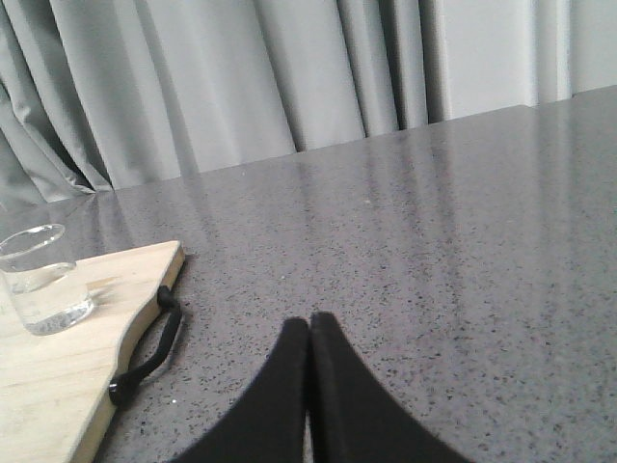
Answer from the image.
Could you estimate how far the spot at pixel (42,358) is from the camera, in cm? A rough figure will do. Around 29 cm.
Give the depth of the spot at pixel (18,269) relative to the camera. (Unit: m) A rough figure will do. Approximately 0.30 m.
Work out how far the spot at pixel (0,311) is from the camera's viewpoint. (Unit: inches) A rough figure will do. Approximately 14 in.
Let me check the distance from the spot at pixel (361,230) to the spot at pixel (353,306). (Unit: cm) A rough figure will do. Roughly 12 cm.
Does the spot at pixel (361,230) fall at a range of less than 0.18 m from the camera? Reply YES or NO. NO
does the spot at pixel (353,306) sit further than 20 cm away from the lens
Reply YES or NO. YES
